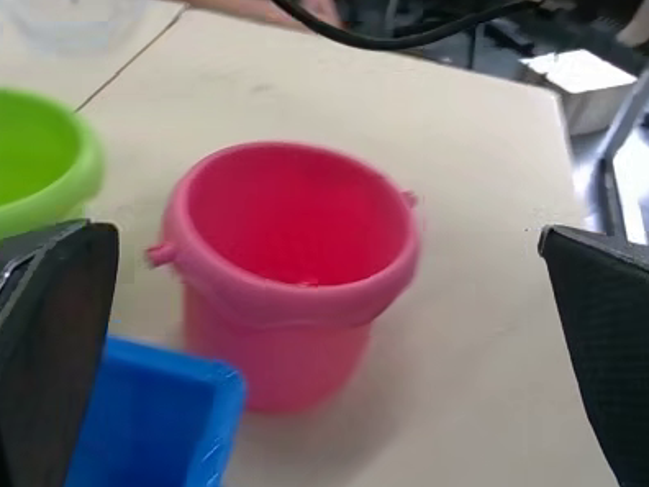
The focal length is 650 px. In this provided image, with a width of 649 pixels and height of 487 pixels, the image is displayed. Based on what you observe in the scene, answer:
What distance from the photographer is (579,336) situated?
89 millimetres

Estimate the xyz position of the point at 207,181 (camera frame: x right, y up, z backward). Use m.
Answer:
(-0.056, 0.030, -0.305)

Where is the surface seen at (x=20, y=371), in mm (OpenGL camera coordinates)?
(-29, -12, -62)

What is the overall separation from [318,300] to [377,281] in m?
0.025

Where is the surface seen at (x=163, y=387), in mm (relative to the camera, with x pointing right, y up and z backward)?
(-56, -50, -226)

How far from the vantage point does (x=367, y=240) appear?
1.044 ft

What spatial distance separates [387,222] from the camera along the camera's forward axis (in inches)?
12.06

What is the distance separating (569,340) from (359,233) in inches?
9.12

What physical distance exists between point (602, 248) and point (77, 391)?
68 mm

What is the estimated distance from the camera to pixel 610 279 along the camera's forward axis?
0.080 metres

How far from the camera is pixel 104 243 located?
9.0cm

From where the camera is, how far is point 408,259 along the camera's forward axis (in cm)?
27.1

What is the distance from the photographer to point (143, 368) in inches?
8.81

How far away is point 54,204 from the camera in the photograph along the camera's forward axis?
0.279 m

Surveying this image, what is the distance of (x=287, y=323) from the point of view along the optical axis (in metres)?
0.263

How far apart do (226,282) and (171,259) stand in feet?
0.094
